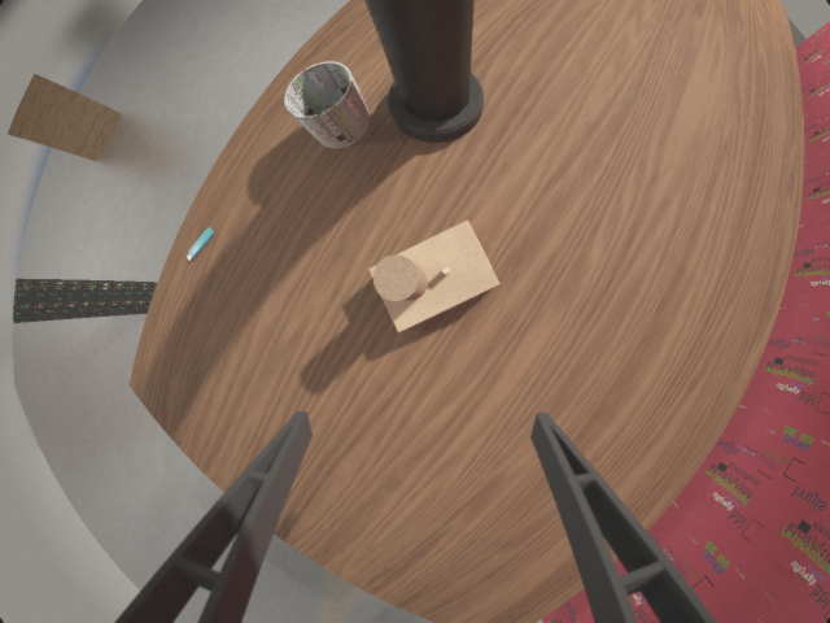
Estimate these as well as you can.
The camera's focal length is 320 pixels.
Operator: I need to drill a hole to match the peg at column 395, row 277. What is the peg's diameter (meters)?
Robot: 0.03
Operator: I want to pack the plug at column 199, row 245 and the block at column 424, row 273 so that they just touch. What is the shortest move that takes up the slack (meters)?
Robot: 0.20
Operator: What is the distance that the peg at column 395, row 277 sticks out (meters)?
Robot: 0.06
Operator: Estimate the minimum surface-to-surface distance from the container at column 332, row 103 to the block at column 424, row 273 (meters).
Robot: 0.13
